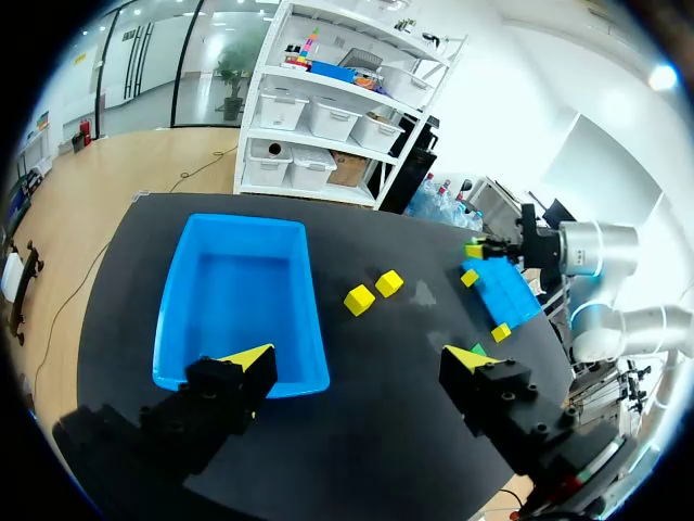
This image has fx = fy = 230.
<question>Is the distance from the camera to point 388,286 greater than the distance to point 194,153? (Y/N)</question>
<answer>N.</answer>
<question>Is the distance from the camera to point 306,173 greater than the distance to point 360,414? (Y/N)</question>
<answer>Y.</answer>
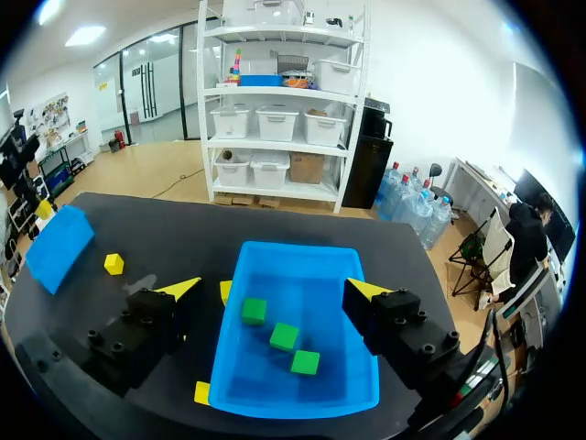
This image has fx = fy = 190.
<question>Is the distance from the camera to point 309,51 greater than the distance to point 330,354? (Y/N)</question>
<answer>Y.</answer>
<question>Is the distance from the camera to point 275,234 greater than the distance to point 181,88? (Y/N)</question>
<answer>N.</answer>
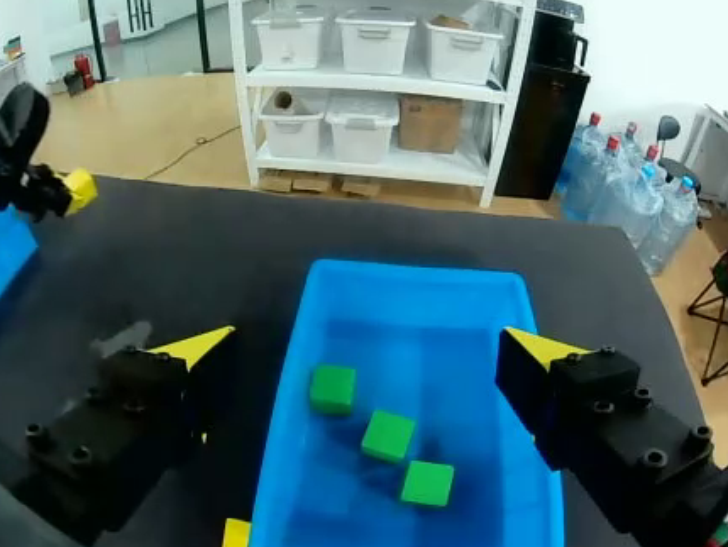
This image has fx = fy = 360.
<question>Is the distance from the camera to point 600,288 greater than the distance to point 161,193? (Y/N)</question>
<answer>N.</answer>
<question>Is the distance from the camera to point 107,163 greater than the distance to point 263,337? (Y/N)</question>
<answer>Y.</answer>
